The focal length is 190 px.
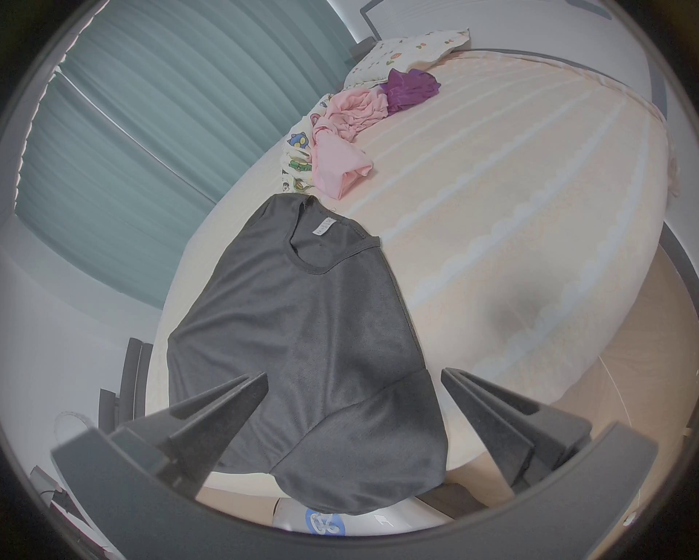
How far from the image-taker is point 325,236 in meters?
0.24

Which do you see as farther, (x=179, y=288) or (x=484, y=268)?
(x=179, y=288)

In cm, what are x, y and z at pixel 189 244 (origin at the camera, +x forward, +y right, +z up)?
(107.3, -113.0, 25.7)

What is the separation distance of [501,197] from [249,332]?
335 millimetres

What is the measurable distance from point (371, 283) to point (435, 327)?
67mm

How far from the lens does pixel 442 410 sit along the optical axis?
10.4 centimetres

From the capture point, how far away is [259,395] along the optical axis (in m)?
0.08

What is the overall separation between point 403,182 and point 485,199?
104mm

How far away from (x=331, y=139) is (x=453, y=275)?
284mm

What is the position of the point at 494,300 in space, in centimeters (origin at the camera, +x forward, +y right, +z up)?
(11.5, 10.4, -1.5)

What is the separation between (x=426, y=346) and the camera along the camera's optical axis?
128 mm

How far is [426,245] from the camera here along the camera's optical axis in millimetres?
164

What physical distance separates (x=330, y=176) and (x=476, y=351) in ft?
0.91

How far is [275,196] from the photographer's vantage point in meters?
0.37

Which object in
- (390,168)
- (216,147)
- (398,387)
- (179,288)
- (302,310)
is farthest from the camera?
(216,147)

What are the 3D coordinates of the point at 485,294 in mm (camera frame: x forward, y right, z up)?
(120, 100, -10)

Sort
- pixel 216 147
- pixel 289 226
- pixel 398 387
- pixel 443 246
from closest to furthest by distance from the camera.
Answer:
pixel 398 387, pixel 443 246, pixel 289 226, pixel 216 147

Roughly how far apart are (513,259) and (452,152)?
0.17 m

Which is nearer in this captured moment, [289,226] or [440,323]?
[440,323]

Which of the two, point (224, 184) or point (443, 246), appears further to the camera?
point (224, 184)

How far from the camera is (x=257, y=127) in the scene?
42.16 inches

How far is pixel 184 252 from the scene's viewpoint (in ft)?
3.48

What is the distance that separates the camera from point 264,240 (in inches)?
12.76
